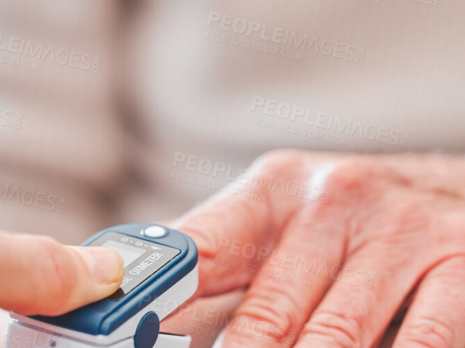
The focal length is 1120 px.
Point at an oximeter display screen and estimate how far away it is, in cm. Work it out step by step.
Position in the image: (136, 258)
Endpoints: (91, 244), (167, 263)
Span in the image = sqrt((167 - 91)**2 + (263 - 244)**2) = 78 px
Real span ~ 2.0 cm
Depth = focal length * real span / span in the image = 1120 * 2.0 / 78 = 28.7 cm
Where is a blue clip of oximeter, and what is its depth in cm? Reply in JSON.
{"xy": [116, 323], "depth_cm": 24.8}
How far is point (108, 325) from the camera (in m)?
0.246
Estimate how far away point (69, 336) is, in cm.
24.5
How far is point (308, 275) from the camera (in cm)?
32.3
